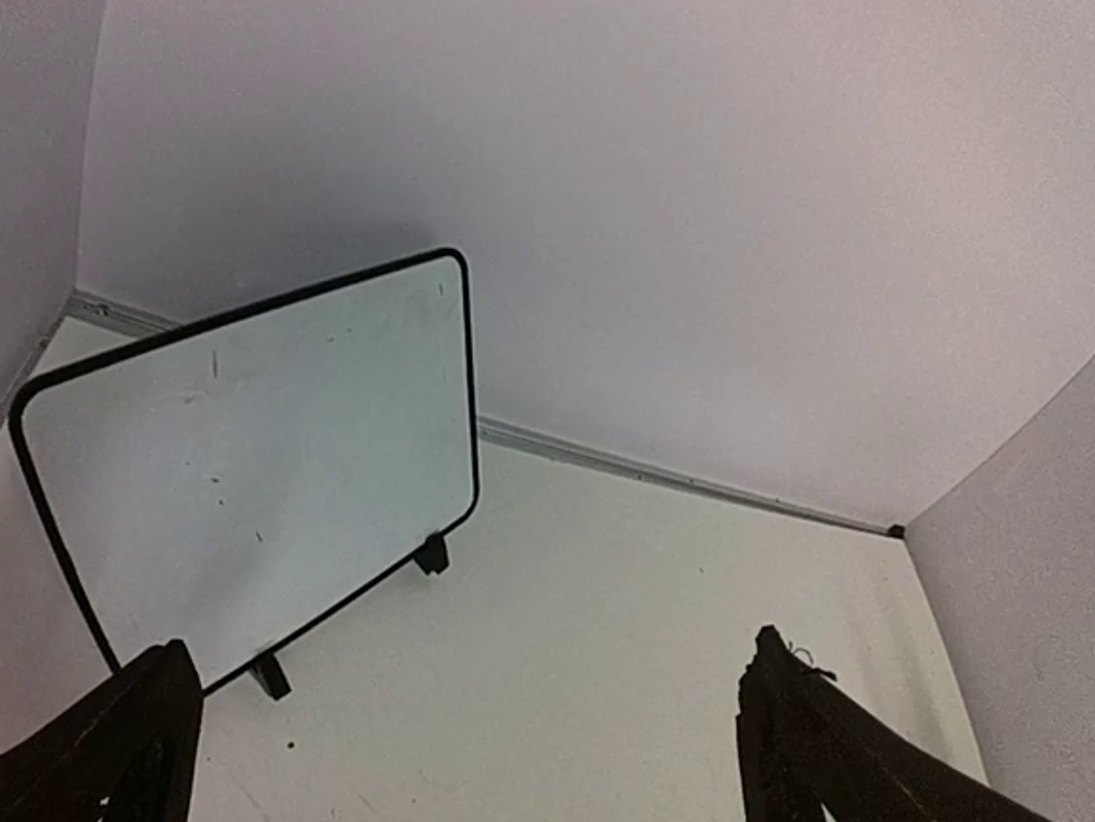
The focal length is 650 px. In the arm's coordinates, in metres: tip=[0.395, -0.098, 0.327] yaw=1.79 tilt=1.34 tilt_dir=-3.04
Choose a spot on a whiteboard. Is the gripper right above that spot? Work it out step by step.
Whiteboard: pixel (251, 456)
Where the gripper would land: below the picture
Error right in the picture ~ -0.041 m
Error up in the picture ~ 0.178 m
Picture right, in the arm's axes = (cos(yaw), sin(yaw)) = (cos(1.79), sin(1.79)) = (-0.217, 0.976)
Picture up, in the arm's axes = (-sin(yaw), cos(yaw)) = (-0.976, -0.217)
Move = error right * picture right + error up * picture up = -0.041 * (-0.217, 0.976) + 0.178 * (-0.976, -0.217) = (-0.165, -0.079) m
New position = tip + move = (0.395, -0.098) + (-0.165, -0.079) = (0.230, -0.177) m
Length of the move = sqrt((-0.165)**2 + (-0.079)**2) = 0.183 m
Lined up (within 0.02 m)? 0.183 >= 0.02, so no
